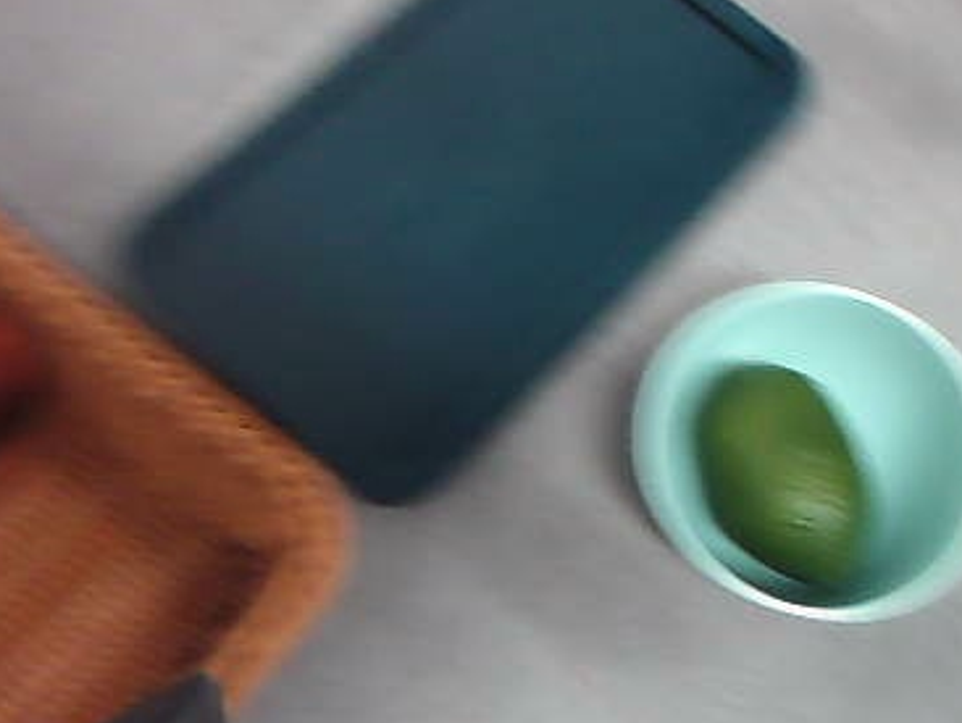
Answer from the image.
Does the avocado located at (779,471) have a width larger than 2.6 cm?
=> yes
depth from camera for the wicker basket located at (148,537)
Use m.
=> about 0.435 m
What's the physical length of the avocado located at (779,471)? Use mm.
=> about 82 mm
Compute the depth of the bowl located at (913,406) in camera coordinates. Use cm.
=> about 44.0 cm
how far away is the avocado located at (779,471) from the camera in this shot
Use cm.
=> about 41.3 cm
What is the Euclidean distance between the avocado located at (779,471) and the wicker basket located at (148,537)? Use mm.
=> about 229 mm
